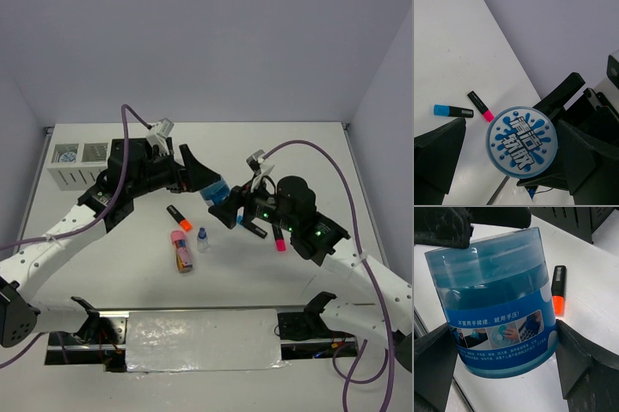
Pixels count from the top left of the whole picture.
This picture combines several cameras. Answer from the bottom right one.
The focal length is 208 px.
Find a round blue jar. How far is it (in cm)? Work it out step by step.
Location: (494, 304)
Edge pixels: (481, 238), (513, 376)
Size in the image = √((513 - 481)² + (376 - 238)²) = 142 px
Actual size ≈ 7.1 cm
Distance = focal length × actual size / size in the image = 208 × 7.1 / 142 = 10.4 cm
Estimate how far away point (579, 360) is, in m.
0.088
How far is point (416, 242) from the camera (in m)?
0.083
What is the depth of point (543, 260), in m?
0.117
